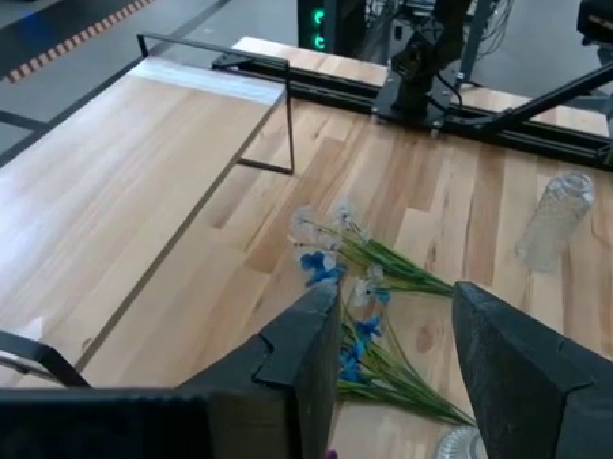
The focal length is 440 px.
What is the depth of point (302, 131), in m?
0.741
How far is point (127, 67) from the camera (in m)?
2.419
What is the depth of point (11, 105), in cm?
210.0
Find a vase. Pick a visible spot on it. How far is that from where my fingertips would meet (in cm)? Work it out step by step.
Where the fingertips would meet: pixel (403, 304), depth ≈ 11.0 cm
Vase: pixel (567, 197), depth ≈ 49.7 cm
Ahead = object depth − fingertip depth = 49.7 − 11.0 = 38.7 cm
Right of the fingertips ≈ 22.2 cm
Down from the fingertips ≈ -5.3 cm
Total distance = √(ahead² + right² + down²) = √(38.7² + 22.2² + (-5.3)²) = 44.9 cm
